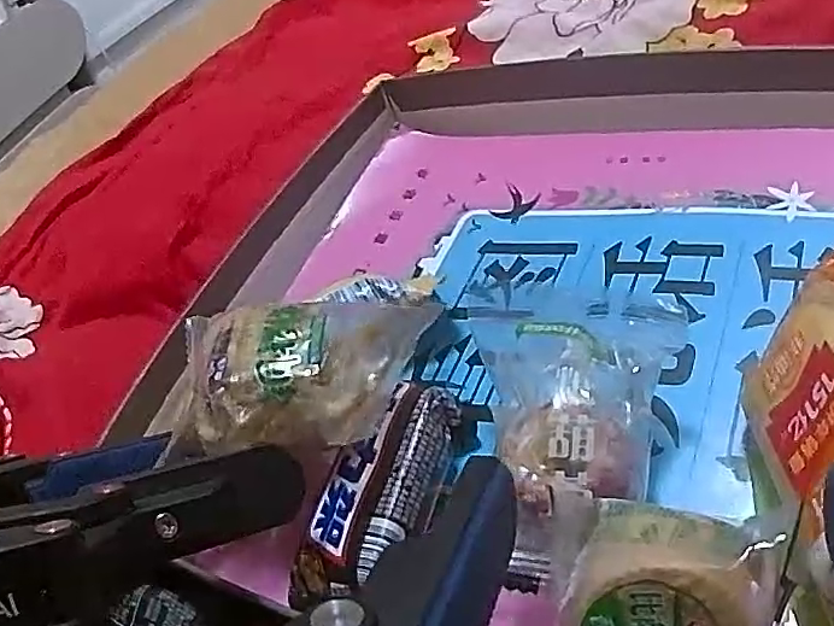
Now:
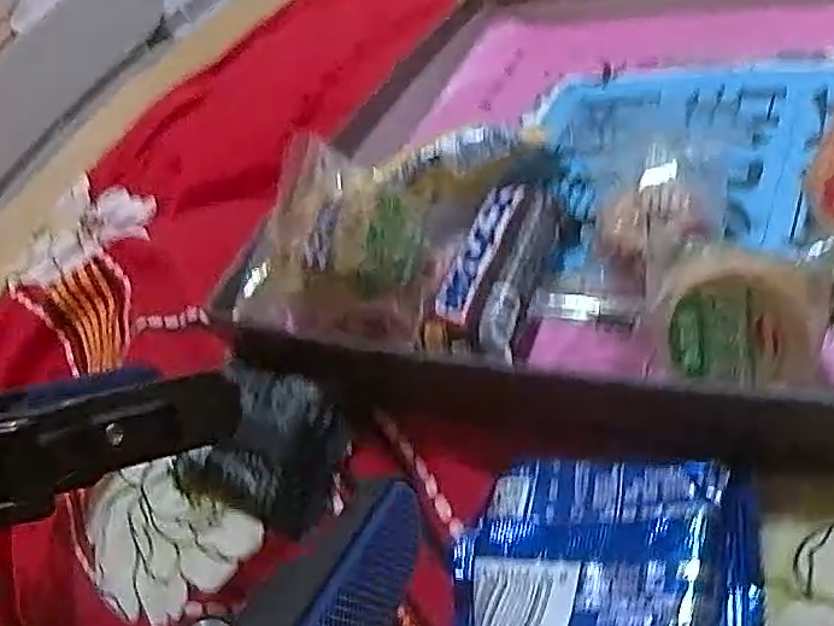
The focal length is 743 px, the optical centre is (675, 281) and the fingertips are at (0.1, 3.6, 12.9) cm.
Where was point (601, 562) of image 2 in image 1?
out of view
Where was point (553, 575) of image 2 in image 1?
out of view
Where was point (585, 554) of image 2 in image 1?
out of view
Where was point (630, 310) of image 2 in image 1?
[536, 566]
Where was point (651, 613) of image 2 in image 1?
out of view
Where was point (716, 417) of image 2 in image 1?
out of view
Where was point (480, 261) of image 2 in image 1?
[358, 480]
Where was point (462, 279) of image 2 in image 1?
[339, 501]
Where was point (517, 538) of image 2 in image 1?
out of view
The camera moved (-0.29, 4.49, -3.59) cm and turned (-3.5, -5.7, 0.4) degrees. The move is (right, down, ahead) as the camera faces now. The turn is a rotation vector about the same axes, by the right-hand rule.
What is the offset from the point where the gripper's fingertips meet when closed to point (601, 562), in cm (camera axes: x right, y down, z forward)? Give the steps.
Match in image 1: out of view, so can't triangulate
Depth by eye ≈ 14.3 cm
Right of the camera ≈ -1.5 cm
Down from the camera ≈ 5.7 cm
From the fingertips = (right, down, depth) - fingertips = (-1.5, 5.7, 14.3) - (0.1, 3.6, 12.9) = (-1.6, 2.1, 1.4) cm
Between the fingers? no
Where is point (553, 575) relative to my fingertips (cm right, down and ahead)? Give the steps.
Match in image 1: out of view, so can't triangulate
Depth by eye ≈ 14.2 cm
Right of the camera ≈ -2.5 cm
Down from the camera ≈ 6.0 cm
From the fingertips = (right, down, depth) - fingertips = (-2.5, 6.0, 14.2) - (0.1, 3.6, 12.9) = (-2.6, 2.4, 1.3) cm
Between the fingers? no
